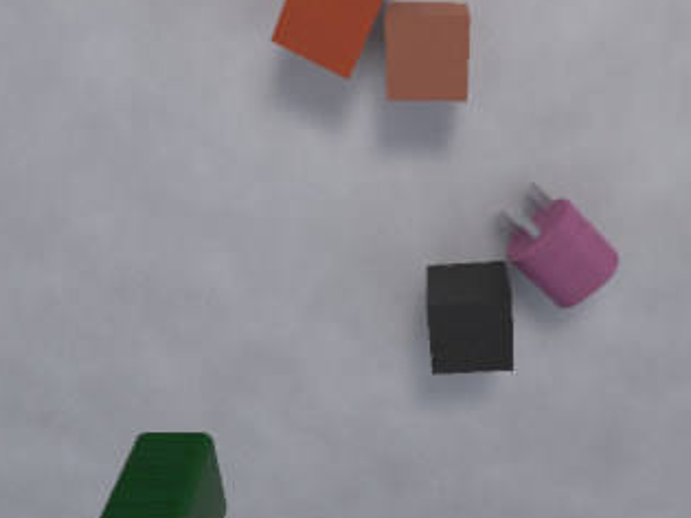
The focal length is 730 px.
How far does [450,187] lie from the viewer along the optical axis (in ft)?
1.271

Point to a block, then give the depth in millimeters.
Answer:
[426,51], 322 millimeters

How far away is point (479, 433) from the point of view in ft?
1.513

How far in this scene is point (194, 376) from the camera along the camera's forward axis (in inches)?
18.17

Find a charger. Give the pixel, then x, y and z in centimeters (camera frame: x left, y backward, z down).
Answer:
[558, 249], at (-10.7, -36.0, -0.5)

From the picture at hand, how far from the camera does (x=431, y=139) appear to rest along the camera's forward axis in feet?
1.236

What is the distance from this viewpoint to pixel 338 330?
17.15 inches

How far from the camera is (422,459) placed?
47.6 centimetres

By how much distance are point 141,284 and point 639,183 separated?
282 mm

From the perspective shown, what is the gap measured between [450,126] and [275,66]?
91 mm

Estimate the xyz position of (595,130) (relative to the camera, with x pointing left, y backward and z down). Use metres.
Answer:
(-0.127, -0.365, -0.065)

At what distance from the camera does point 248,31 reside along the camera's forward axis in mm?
363

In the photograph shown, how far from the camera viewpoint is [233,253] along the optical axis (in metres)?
0.419

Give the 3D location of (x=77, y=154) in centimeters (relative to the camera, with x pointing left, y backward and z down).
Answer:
(13.7, -40.2, -5.3)
